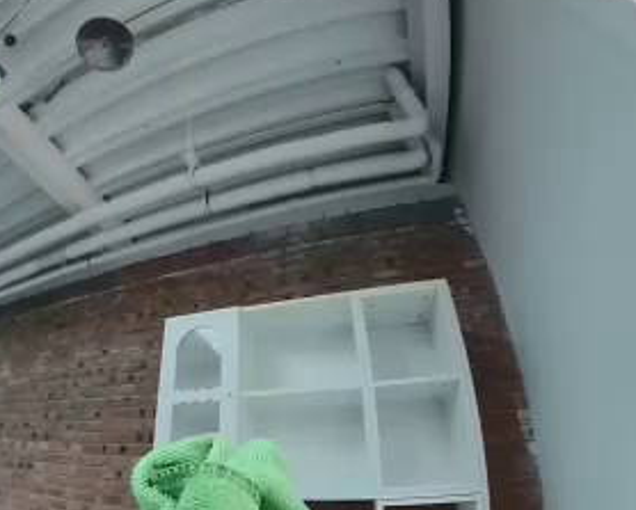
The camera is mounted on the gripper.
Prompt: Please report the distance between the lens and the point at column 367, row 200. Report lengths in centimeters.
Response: About 184.4 centimeters from the camera.

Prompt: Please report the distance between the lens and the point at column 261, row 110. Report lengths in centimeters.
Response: It's roughly 171.5 centimeters from the lens.

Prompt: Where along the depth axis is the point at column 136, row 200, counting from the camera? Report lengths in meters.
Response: 1.542 meters.

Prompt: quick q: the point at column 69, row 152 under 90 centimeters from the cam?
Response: no

